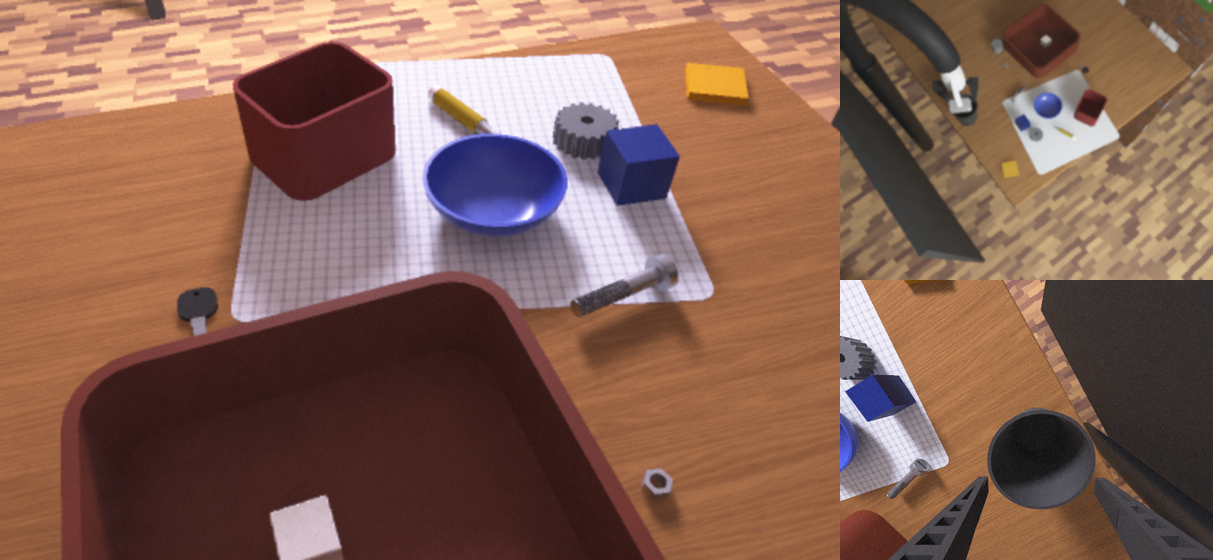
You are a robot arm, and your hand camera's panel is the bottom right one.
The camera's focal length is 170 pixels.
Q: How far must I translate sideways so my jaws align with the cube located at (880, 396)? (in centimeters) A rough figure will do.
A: Left: 17 cm.
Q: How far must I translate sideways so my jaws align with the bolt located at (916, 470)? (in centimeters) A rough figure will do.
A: Left: 15 cm.
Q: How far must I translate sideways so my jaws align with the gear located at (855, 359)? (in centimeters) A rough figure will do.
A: Left: 20 cm.
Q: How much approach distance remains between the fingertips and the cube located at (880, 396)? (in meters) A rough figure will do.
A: Around 0.09 m.
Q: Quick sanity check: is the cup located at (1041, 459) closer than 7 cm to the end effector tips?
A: No.
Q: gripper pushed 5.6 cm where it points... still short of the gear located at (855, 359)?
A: Yes.
